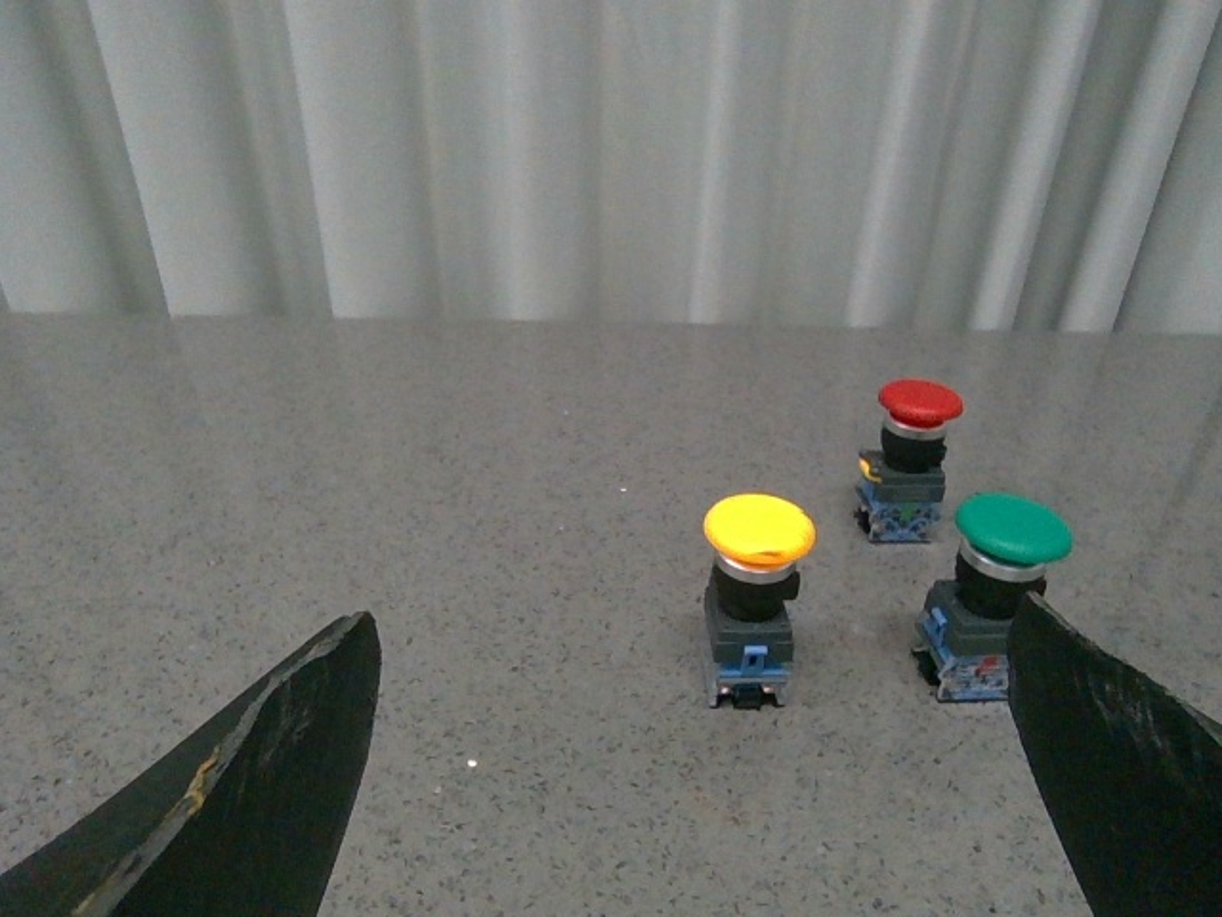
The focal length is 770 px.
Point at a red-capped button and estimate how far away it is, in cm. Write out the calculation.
Location: (919, 402)
Opposite edges: (878, 395), (962, 412)
Span in pixels = sqrt((962 - 878)^2 + (412 - 395)^2) = 86 px
Real span ≈ 3.8 cm
Distance = focal length * real span / span in pixels = 770 * 3.8 / 86 = 34.0 cm
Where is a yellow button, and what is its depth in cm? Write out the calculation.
Location: (757, 530)
Opposite edges: (704, 523), (814, 538)
Span in pixels = sqrt((814 - 704)^2 + (538 - 523)^2) = 111 px
Real span ≈ 3.8 cm
Distance = focal length * real span / span in pixels = 770 * 3.8 / 111 = 26.4 cm
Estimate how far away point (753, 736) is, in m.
0.28
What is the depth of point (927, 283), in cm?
68.3
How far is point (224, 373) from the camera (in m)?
0.58
